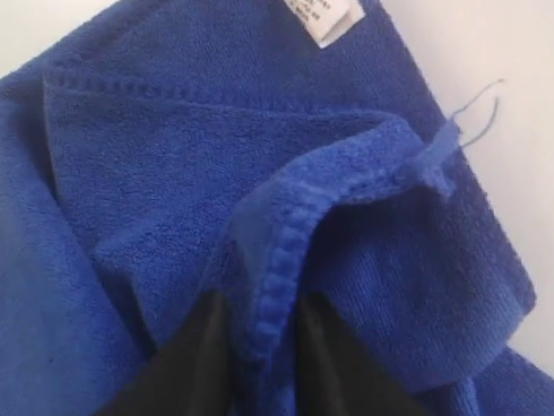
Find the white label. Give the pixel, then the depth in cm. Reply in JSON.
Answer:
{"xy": [321, 0], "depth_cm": 17.8}

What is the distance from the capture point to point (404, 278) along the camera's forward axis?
6.22 inches

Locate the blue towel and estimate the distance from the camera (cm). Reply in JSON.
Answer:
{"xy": [124, 165], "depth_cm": 19.5}

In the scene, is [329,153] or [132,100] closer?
[329,153]

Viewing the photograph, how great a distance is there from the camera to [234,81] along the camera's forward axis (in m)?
0.186

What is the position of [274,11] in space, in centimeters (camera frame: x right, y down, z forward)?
(-0.1, -6.5, 18.4)

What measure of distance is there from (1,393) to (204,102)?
12.3 cm

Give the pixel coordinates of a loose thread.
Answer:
(490, 124)

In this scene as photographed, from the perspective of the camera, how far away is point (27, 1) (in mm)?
234

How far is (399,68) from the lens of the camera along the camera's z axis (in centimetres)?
17.0

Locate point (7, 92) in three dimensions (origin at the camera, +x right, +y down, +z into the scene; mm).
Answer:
(-104, -45, 211)

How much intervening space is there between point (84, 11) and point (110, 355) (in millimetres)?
139

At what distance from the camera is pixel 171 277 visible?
179mm

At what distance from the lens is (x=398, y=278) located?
6.24 inches

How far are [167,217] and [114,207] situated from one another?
0.021 metres

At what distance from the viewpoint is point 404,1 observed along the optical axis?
18.9 centimetres

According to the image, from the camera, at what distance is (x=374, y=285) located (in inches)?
6.28

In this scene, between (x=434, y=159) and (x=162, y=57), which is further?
(x=162, y=57)
